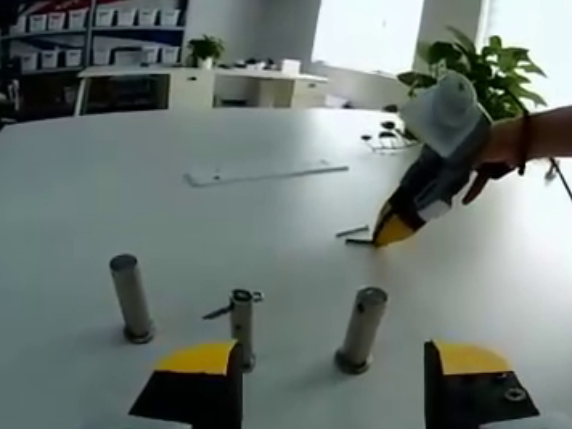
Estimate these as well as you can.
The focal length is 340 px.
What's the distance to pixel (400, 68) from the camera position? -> It's 2.991 meters away.
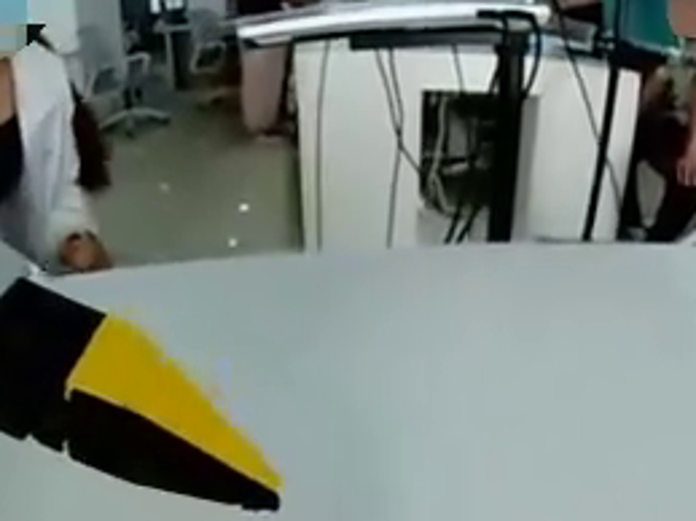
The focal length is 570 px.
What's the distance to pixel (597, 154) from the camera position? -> It's 1.720 meters away.
